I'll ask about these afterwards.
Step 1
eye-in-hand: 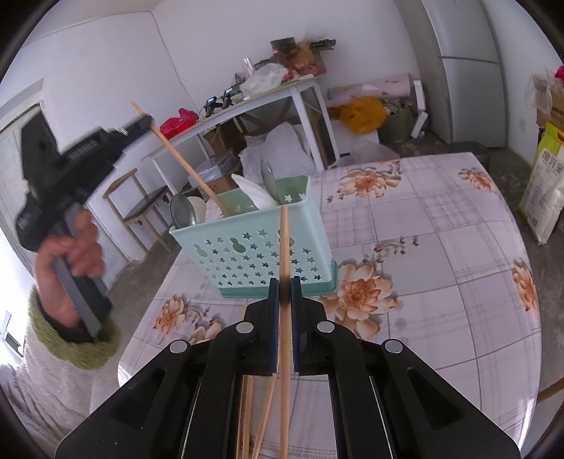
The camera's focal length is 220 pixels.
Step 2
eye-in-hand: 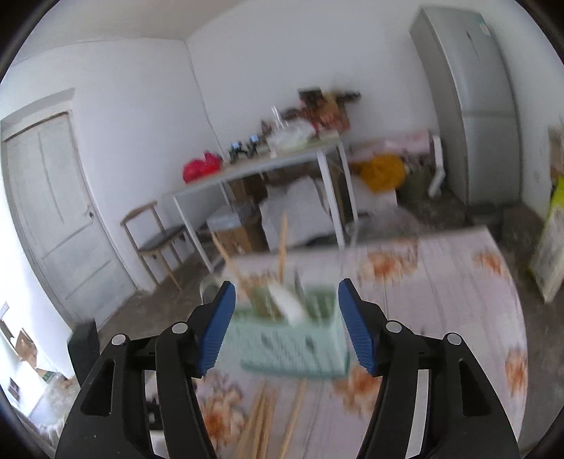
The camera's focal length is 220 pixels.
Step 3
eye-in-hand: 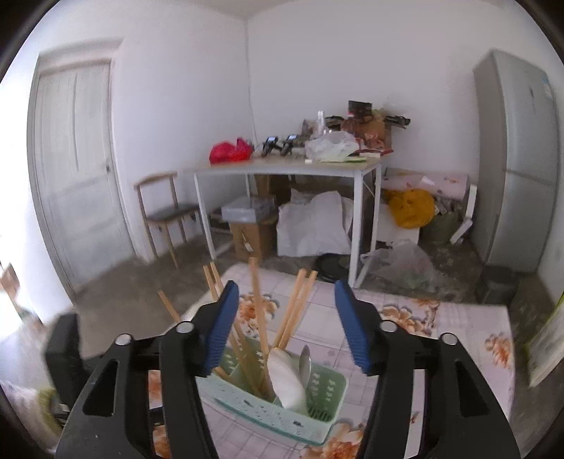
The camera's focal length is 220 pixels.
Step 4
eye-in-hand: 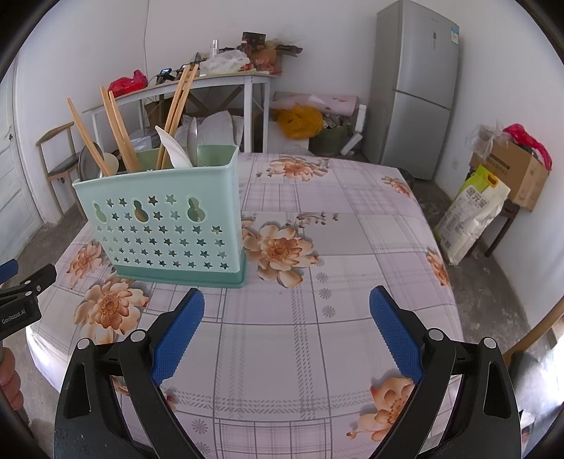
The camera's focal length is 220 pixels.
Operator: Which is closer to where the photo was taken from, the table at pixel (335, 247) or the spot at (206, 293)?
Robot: The spot at (206, 293).
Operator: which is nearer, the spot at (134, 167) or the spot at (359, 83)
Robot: The spot at (134, 167).
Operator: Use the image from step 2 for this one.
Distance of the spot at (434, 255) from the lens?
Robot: 41.2 cm.
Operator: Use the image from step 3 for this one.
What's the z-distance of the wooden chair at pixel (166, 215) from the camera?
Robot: 144.9 cm.
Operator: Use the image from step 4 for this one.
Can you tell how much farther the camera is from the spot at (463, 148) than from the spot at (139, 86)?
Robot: 35.2 cm.
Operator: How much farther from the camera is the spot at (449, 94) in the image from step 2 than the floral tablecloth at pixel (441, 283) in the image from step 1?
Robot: 78.0 cm.
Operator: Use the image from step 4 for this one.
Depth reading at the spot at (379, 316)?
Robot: 9.0 cm.
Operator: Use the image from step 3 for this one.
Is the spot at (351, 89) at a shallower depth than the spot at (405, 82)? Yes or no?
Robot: No.
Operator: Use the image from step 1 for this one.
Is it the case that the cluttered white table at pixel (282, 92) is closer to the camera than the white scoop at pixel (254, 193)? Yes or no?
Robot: No.
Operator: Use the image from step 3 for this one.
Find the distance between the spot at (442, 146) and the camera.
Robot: 144.0 cm.
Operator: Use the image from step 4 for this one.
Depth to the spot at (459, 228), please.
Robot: 85.3 cm.
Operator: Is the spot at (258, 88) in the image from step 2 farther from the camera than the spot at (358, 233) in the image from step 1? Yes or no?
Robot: Yes.
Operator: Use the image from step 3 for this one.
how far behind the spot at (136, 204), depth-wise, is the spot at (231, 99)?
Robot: 57.0 cm.
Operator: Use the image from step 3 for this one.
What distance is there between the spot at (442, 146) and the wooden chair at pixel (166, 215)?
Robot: 235.7 cm.
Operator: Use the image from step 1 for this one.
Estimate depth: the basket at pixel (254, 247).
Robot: 23.9 cm.
